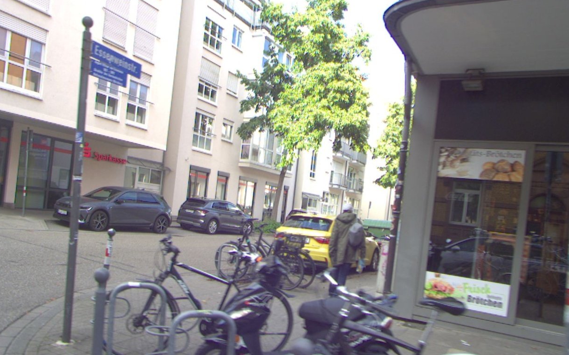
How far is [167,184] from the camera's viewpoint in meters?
24.7

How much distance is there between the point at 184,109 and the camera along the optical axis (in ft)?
81.5

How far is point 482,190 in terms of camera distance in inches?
256

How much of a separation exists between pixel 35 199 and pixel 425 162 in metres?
17.0

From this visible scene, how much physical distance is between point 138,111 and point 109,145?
262cm

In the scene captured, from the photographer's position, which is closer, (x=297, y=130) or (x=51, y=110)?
(x=51, y=110)

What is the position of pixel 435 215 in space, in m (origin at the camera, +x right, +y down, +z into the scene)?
(2.14, 0.53, 6.62)

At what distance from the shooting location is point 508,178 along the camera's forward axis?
6.18 m

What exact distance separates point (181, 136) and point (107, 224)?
9428 mm

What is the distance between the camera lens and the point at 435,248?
6778 millimetres

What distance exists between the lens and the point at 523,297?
6.01m

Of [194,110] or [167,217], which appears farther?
[194,110]

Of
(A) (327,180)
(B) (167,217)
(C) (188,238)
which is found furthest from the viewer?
(A) (327,180)

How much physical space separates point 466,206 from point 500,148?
2.90 ft

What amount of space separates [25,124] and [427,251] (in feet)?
54.2

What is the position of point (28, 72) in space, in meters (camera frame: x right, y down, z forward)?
(-9.48, -3.72, 17.01)

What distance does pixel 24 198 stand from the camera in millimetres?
18003

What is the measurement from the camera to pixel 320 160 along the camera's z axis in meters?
39.7

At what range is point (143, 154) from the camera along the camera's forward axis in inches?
926

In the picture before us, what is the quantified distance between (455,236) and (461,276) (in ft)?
1.80

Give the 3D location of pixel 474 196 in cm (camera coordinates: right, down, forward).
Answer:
(266, 26, 655)

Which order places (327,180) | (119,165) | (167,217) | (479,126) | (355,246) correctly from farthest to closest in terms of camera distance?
(327,180) > (119,165) > (167,217) > (355,246) > (479,126)

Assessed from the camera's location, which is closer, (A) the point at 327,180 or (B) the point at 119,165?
(B) the point at 119,165
